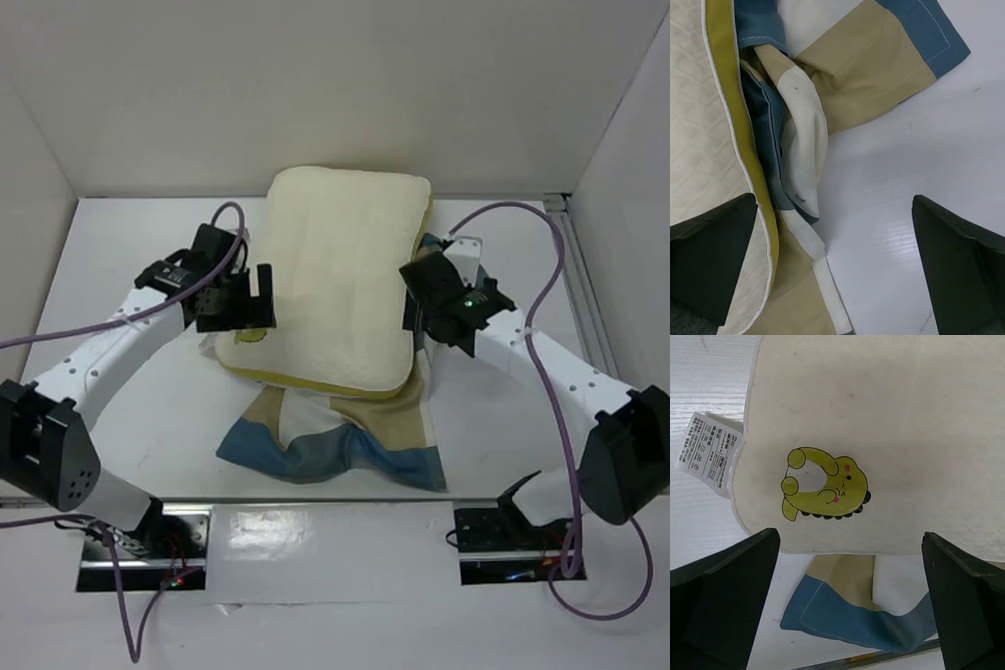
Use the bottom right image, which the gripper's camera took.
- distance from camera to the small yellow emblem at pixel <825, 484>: 19.7 cm
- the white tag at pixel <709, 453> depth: 23.0 cm
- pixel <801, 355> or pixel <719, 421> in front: Pixel <801, 355>
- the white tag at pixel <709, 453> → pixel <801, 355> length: 10.8 cm
